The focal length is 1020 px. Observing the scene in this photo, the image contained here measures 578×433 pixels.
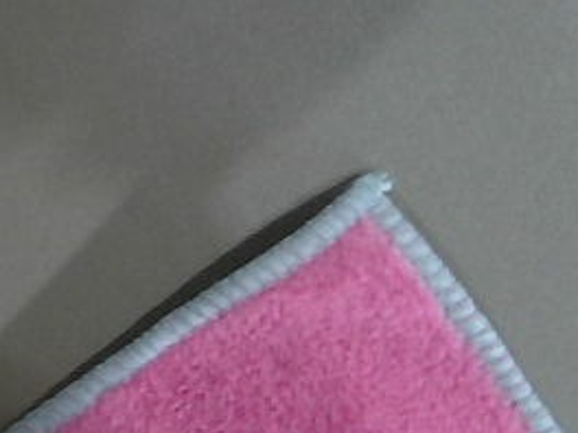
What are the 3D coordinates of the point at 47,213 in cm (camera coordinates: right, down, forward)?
(-4.9, 0.0, 20.3)

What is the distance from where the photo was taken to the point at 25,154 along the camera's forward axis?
19.8 centimetres

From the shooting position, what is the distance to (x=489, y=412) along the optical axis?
0.768ft

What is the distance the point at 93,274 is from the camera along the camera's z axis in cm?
20.8

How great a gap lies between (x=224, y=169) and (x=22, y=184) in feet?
0.135

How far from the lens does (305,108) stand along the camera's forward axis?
0.210m

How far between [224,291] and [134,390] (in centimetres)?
2.8

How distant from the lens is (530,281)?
0.762ft

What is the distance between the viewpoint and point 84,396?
8.38 inches

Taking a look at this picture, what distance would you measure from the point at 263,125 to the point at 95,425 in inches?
2.83

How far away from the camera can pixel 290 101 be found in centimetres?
20.9

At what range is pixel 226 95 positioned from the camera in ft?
0.674

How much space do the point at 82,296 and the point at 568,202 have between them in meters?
0.105

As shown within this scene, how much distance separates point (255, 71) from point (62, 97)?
39mm

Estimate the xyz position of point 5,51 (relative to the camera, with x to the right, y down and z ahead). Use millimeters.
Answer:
(-55, -32, 192)

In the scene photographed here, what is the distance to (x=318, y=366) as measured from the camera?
0.224 meters

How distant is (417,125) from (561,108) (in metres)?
0.031

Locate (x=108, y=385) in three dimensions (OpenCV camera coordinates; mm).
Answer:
(-38, 35, 213)
